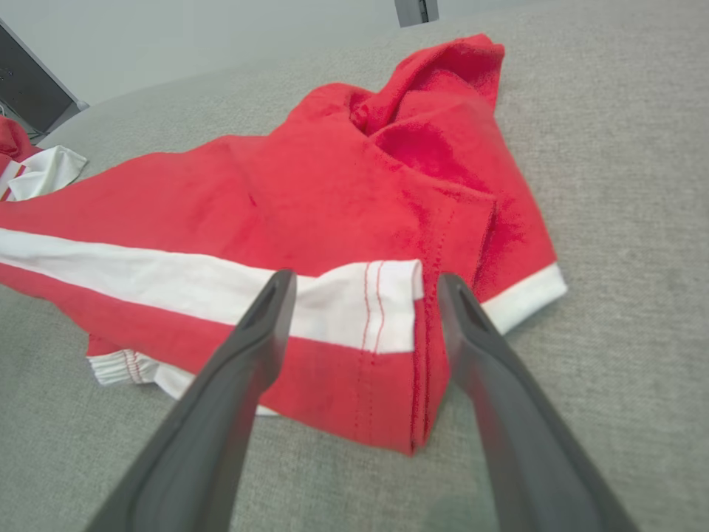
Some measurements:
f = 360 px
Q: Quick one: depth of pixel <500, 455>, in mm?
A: roughly 65 millimetres
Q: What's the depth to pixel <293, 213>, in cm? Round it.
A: roughly 15 centimetres
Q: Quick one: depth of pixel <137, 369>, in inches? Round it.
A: roughly 6 inches
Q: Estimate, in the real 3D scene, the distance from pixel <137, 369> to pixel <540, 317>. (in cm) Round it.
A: roughly 16 centimetres
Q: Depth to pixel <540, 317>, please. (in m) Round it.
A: roughly 0.12 metres
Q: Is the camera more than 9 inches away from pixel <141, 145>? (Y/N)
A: Y
